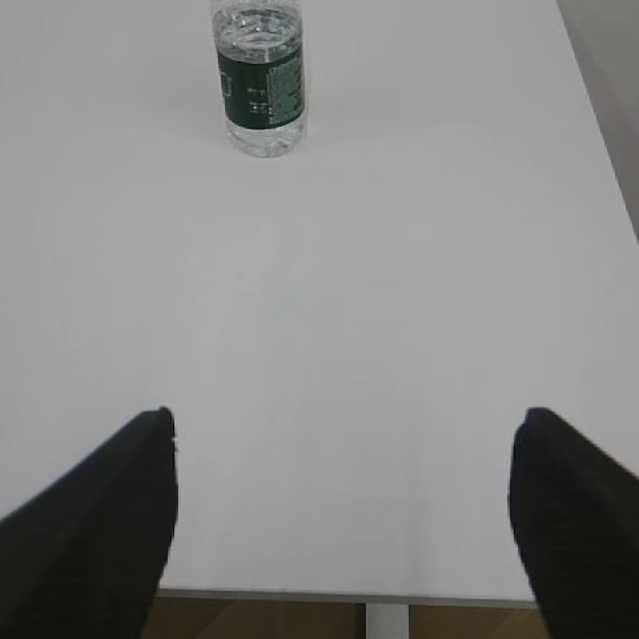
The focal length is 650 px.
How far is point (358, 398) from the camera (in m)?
0.363
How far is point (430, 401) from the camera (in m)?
0.363
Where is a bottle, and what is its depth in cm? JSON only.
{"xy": [262, 73], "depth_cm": 43.5}
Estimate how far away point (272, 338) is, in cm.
38.7
